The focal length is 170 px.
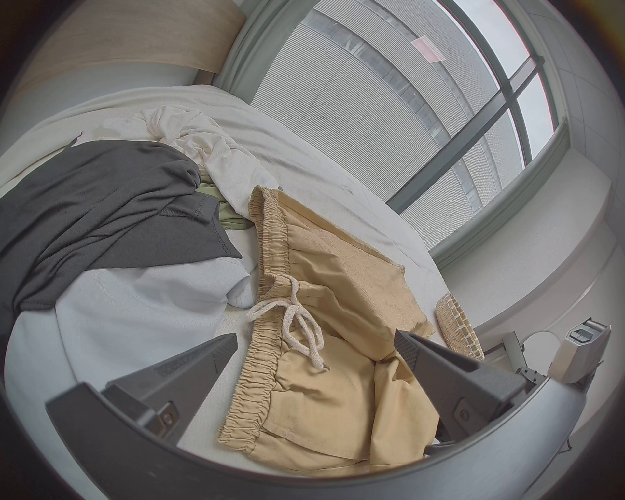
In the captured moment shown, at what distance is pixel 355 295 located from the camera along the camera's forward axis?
0.18 meters

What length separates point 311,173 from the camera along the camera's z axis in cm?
50.3

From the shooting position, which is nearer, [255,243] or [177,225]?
[177,225]

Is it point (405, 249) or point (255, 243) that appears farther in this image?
point (405, 249)

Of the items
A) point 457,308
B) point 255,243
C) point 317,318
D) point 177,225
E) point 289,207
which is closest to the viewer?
point 177,225

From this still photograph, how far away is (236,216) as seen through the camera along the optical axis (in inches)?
8.54

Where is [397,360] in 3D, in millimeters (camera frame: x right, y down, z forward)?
(117, 150, 189)

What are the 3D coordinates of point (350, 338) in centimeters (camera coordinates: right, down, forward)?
(4.4, 10.3, 18.1)

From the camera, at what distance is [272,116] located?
89.8 centimetres

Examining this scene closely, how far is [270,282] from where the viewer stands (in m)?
0.17

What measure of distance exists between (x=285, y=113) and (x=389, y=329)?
1.23 metres

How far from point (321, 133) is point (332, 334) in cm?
119.6

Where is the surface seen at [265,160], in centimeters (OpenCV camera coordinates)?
(-11.7, -22.6, 38.5)

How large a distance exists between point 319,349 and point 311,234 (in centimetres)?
13.5

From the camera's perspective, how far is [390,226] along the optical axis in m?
0.76

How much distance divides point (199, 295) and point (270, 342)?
0.08m

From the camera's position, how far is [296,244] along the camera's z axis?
19.1cm

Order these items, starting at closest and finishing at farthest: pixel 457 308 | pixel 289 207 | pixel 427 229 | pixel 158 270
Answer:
1. pixel 158 270
2. pixel 289 207
3. pixel 457 308
4. pixel 427 229

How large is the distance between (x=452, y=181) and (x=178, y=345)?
180.6cm

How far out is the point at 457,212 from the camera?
1321mm

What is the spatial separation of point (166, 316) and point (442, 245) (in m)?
1.96

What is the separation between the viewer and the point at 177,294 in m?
0.11

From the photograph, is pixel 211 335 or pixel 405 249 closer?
pixel 211 335
